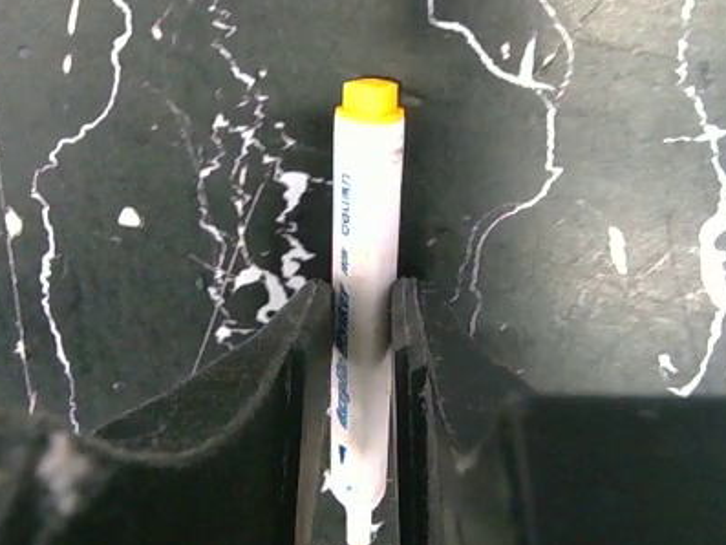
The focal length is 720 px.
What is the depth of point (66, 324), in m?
0.16
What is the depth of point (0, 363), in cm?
16.6
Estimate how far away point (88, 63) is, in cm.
14.3
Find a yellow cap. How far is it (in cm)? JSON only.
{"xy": [370, 96], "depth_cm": 13.1}
